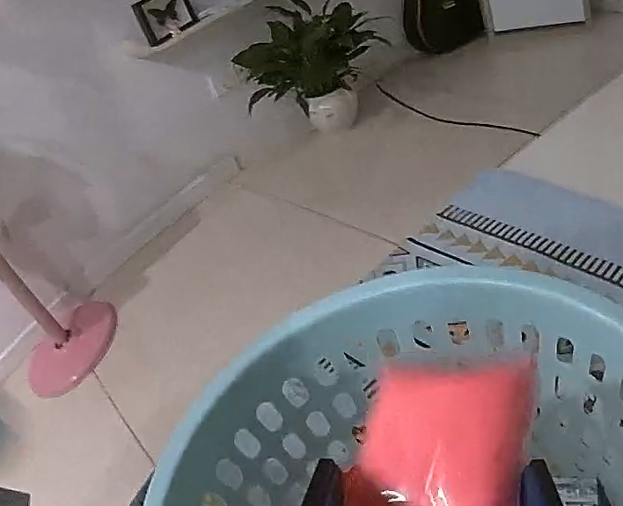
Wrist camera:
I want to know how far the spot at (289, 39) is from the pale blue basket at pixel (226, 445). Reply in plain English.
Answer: The straight-line distance between the spot at (289, 39) and the pale blue basket at pixel (226, 445) is 1.71 metres.
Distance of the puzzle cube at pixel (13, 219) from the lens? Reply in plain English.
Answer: This photo doesn't show any puzzle cube.
